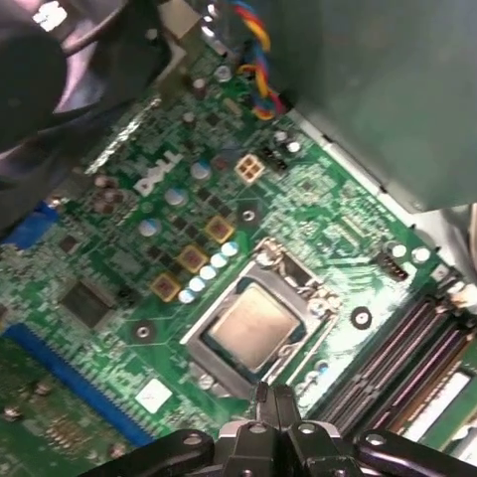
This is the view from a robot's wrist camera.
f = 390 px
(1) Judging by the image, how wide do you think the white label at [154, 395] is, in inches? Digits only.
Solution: 0.5
